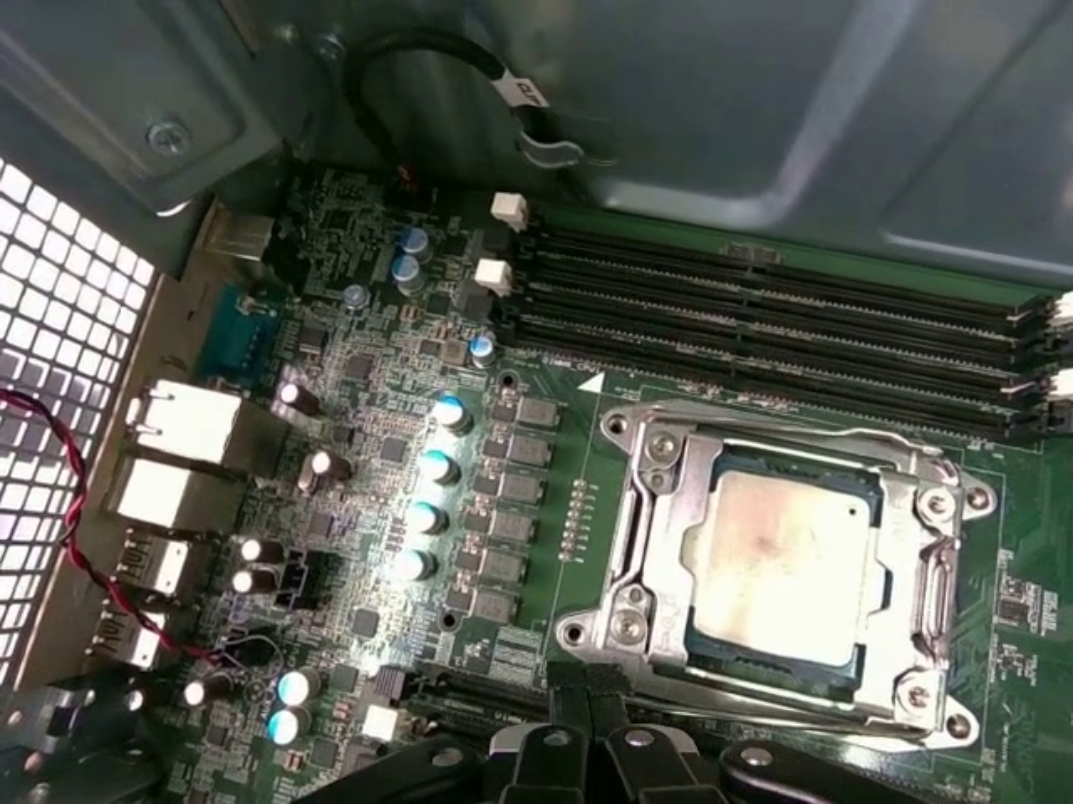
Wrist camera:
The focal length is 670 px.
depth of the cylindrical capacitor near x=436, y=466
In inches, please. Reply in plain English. In camera coordinates, the cylindrical capacitor near x=436, y=466 has a depth of 6.9 inches.
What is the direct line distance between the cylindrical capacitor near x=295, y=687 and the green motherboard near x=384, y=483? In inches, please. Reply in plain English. Straight-line distance, the cylindrical capacitor near x=295, y=687 to the green motherboard near x=384, y=483: 2.2 inches.
